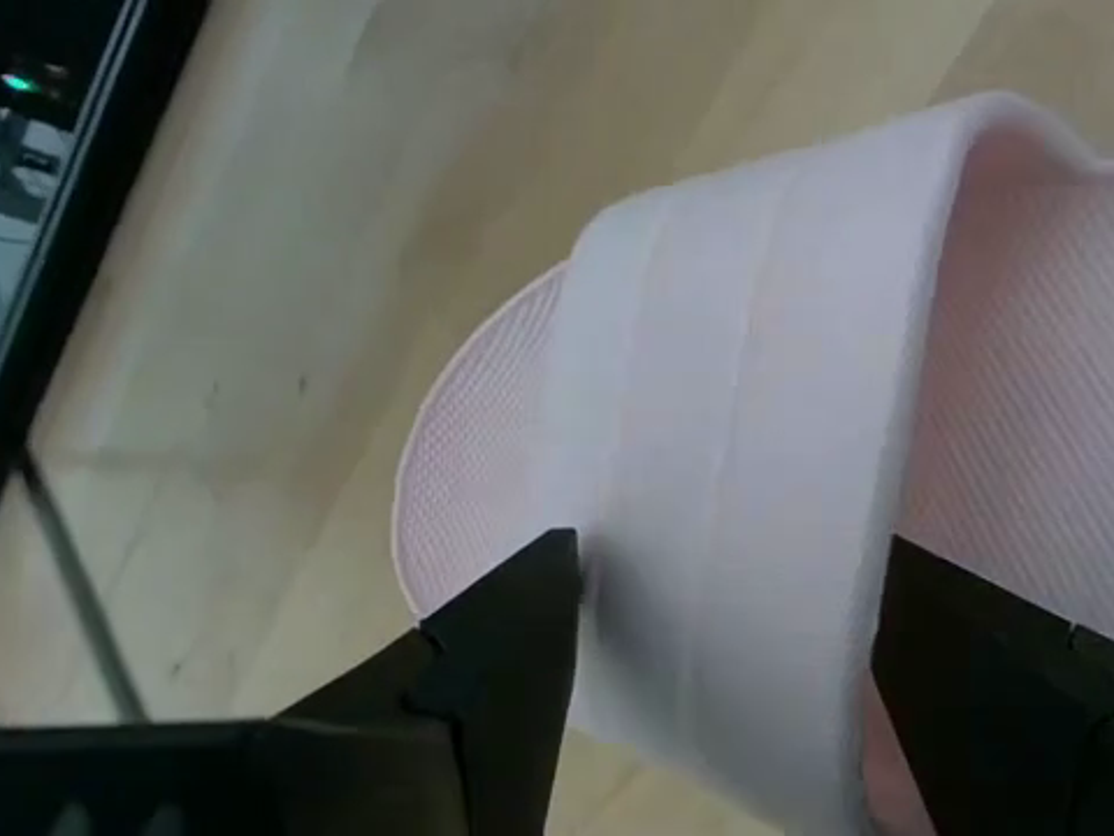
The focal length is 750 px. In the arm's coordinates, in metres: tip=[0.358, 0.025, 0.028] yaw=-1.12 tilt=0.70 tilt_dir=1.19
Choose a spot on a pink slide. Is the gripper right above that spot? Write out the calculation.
Pink slide: at (825, 465)
Spot straight below the gripper: (711, 556)
Gap right in the picture ≈ 0.021 m
Gap up in the picture ≈ 0.011 m
Picture right, in the arm's axes = (cos(yaw), sin(yaw)) = (cos(-1.12), sin(-1.12)) = (0.436, -0.900)
Picture up, in the arm's axes = (-sin(yaw), cos(yaw)) = (0.900, 0.436)
Move = gap right * picture right + gap up * picture up = 0.021 * (0.436, -0.900) + 0.011 * (0.900, 0.436) = (0.019, -0.014) m
Goal = tip + move = (0.358, 0.025) + (0.019, -0.014) = (0.377, 0.011) m
Distance to move = sqrt(0.019^2 + (-0.014)^2) = 0.024 m
Lined up (within 0.02 m)? 0.024 >= 0.02, so no
